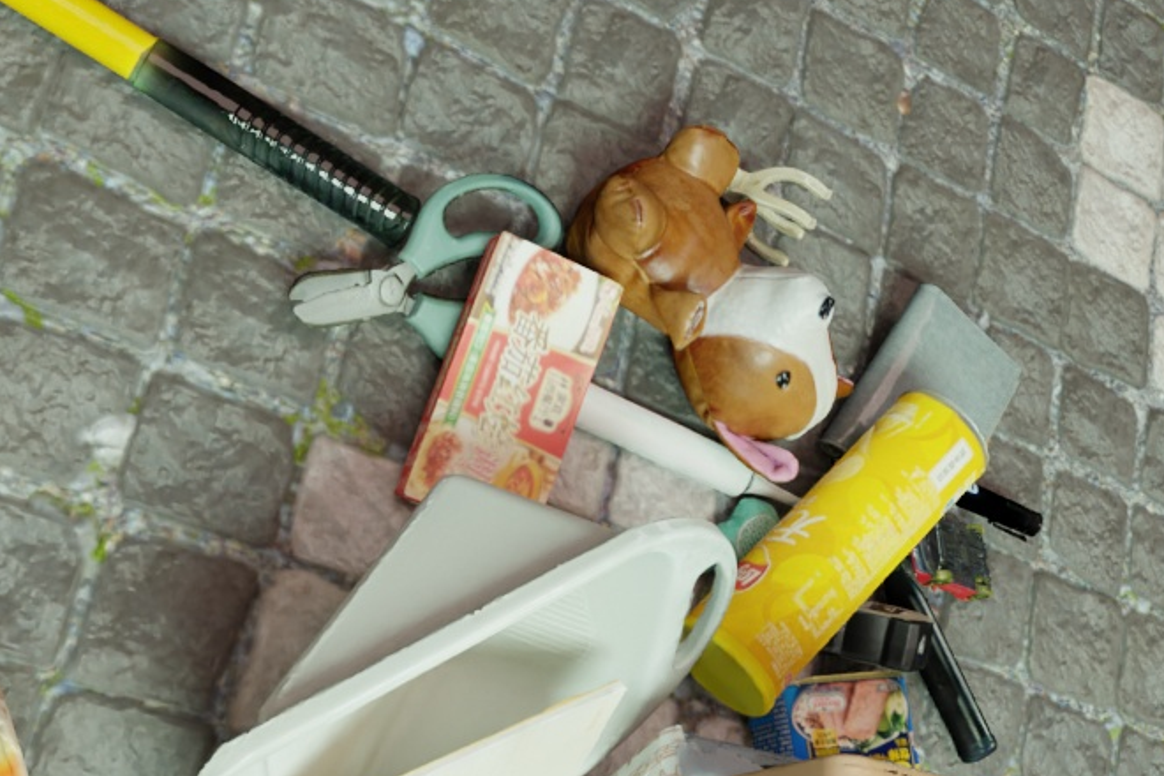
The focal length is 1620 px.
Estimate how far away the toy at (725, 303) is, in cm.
94.3
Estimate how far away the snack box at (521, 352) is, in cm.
87.1
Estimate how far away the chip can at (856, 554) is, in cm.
93.0
